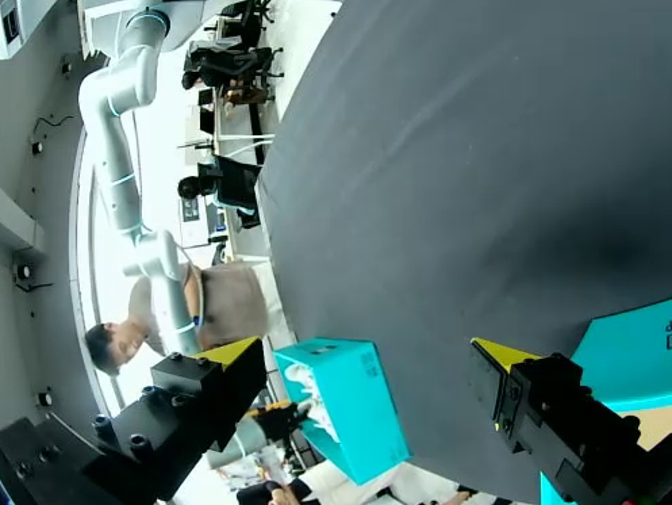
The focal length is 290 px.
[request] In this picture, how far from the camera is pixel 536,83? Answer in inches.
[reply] roughly 7 inches
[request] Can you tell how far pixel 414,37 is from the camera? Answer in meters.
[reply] roughly 0.30 meters
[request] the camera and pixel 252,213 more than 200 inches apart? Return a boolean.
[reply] false
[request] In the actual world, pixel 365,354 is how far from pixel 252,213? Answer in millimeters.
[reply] roughly 2246 millimeters
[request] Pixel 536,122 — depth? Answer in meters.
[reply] roughly 0.20 meters
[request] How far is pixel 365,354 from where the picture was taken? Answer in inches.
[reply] roughly 21 inches
